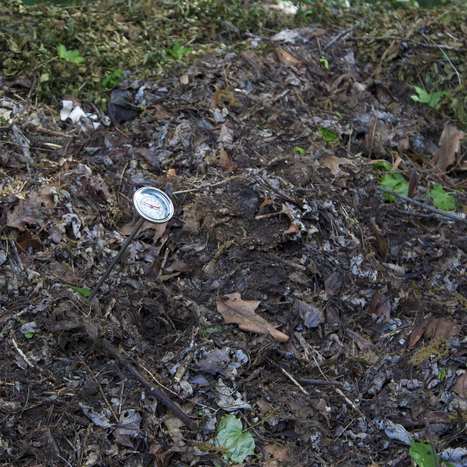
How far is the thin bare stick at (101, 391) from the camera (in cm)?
235.0
